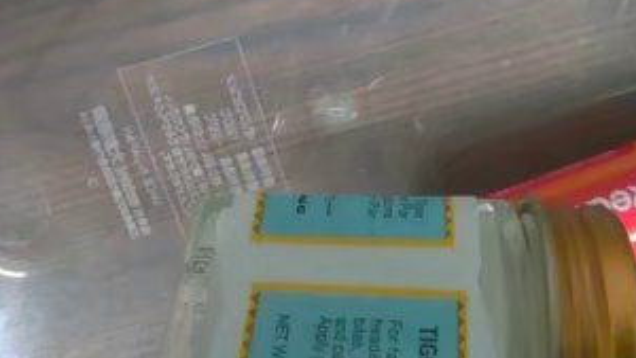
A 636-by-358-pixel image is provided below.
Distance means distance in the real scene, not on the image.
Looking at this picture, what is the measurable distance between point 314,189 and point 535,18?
2.86 inches

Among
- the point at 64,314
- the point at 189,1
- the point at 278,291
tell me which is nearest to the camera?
the point at 278,291

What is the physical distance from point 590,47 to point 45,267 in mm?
154

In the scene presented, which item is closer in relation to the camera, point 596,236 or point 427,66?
point 596,236

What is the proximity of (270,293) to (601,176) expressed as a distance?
11.2cm

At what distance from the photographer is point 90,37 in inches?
6.78

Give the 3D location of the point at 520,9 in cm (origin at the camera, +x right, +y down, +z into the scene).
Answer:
(5.2, -4.3, 16.8)

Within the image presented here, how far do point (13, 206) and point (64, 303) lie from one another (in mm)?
29

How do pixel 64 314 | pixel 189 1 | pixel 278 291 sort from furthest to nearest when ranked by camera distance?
pixel 64 314 → pixel 189 1 → pixel 278 291

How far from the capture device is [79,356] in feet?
0.659

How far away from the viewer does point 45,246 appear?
190 millimetres

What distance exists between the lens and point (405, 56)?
172 mm

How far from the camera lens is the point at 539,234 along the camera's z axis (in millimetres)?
75

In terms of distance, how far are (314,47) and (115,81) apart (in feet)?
0.162

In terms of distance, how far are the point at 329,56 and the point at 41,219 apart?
85mm

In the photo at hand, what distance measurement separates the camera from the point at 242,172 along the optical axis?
0.600ft

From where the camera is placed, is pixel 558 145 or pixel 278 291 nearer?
pixel 278 291

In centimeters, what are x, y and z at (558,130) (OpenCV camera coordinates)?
(6.5, -1.3, 17.8)

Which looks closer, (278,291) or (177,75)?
(278,291)

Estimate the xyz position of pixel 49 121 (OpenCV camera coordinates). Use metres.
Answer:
(-0.065, -0.015, 0.179)

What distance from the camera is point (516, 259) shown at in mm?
73

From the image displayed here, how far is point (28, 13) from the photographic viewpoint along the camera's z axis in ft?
0.560

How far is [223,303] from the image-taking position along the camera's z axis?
0.072 m
